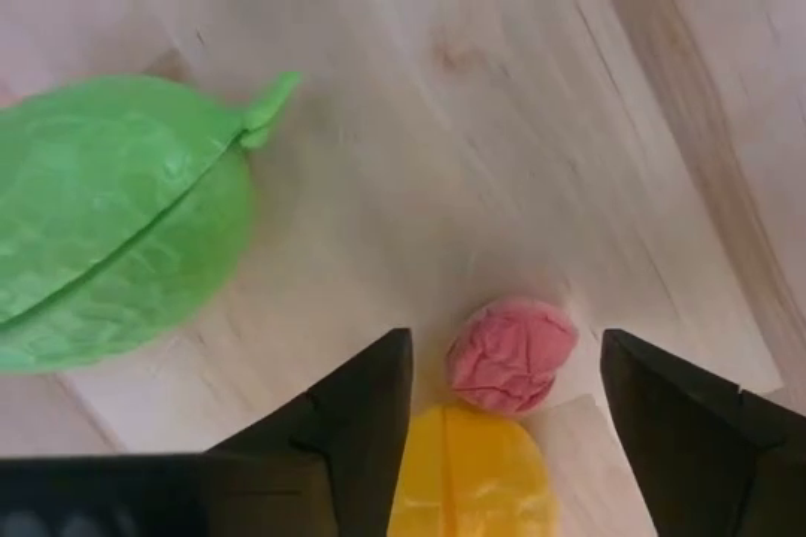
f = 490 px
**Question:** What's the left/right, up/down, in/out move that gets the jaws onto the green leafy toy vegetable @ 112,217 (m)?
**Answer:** 0.070 m left / 0.035 m up / 0.018 m back.

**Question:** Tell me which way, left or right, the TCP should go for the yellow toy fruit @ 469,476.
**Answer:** Left.

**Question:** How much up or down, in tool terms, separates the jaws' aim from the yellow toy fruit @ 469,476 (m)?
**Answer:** 0.021 m down.

